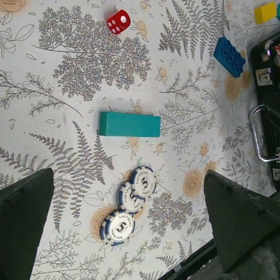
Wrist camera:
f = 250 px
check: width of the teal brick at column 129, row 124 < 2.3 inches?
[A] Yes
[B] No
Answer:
[A]
